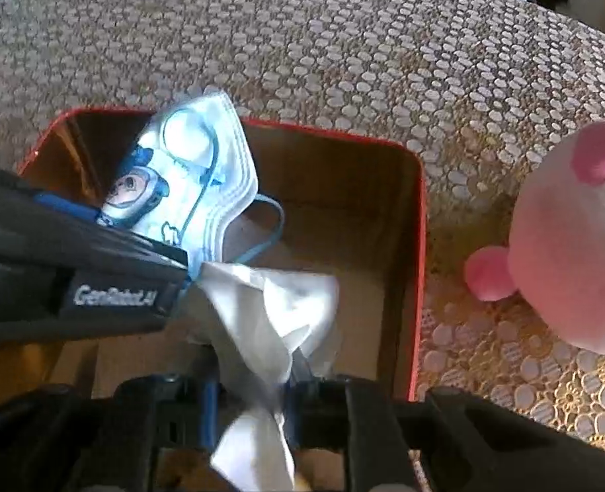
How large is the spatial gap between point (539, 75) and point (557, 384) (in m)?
0.279

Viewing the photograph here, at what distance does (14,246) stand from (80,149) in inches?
7.57

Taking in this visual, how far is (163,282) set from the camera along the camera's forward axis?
11.4 cm

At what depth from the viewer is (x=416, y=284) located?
178mm

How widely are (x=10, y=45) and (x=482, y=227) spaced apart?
1.459 ft

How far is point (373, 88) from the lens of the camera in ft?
1.138

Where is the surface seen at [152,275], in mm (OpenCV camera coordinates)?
(-34, 7, 109)

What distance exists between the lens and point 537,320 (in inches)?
9.40

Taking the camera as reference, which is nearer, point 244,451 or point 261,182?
point 244,451

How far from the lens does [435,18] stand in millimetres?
420

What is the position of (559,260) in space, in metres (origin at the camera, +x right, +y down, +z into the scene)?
(0.115, 0.007, 0.198)

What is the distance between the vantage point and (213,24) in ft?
1.309

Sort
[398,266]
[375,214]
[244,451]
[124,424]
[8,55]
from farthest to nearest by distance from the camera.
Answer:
[8,55], [375,214], [398,266], [244,451], [124,424]

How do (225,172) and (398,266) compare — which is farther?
(398,266)

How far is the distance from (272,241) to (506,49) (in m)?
0.302

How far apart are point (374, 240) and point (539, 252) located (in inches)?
3.38

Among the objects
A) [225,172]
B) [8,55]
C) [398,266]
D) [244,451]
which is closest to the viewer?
[244,451]

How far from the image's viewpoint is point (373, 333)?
23.1cm

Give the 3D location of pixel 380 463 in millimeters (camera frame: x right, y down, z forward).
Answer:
(12, 32, 67)

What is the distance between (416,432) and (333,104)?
281mm

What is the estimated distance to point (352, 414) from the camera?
0.084m

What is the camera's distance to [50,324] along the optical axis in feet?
0.275
